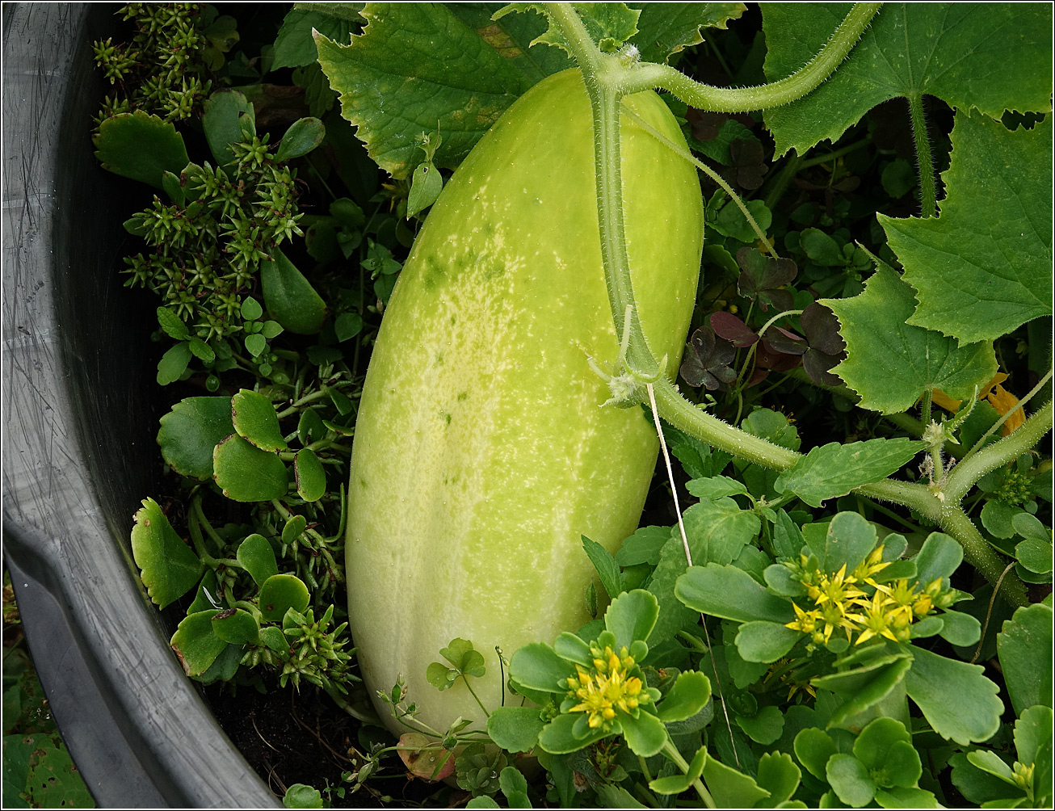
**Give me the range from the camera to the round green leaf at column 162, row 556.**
Maybe 441 mm.

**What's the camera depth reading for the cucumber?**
The depth is 446 mm.

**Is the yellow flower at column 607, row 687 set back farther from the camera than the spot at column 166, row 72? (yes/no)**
No

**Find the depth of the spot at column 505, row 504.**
The depth is 450 mm.

